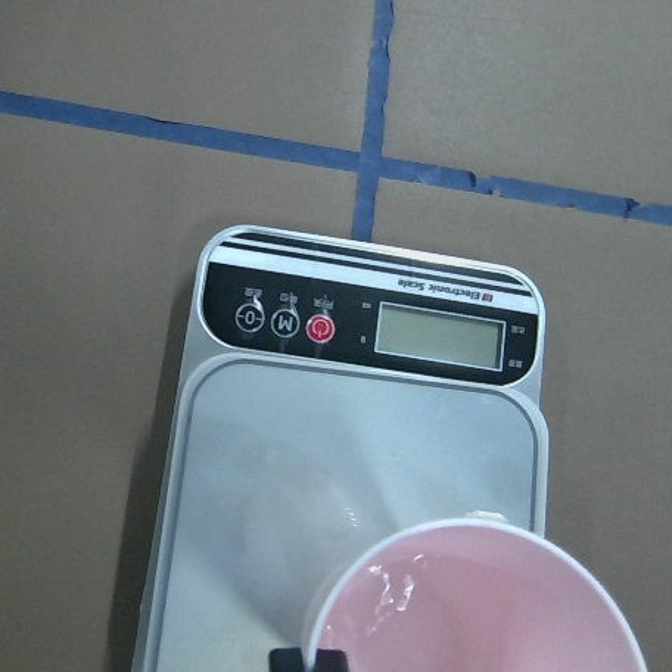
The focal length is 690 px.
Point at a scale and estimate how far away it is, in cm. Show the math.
Pixel: (358, 392)
Edges: (169, 444), (545, 504)
Span in the image = sqrt((545 - 169)^2 + (504 - 444)^2) = 381 px
Physical span ≈ 14.8 cm
Depth = focal length * physical span / span in the image = 690 * 14.8 / 381 = 26.8 cm
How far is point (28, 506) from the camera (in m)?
0.279
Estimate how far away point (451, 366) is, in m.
0.286
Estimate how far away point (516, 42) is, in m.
0.332
